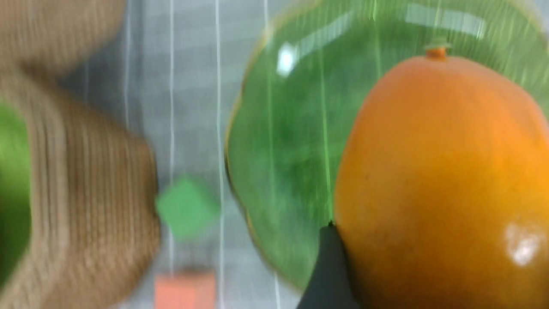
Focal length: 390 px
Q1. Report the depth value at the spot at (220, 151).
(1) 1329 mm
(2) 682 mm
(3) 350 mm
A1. 3

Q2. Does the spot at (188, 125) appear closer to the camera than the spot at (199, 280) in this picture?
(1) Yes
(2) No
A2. 2

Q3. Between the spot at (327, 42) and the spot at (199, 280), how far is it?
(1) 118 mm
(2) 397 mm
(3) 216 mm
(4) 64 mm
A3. 3

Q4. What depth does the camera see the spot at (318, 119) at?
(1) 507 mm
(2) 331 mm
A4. 2

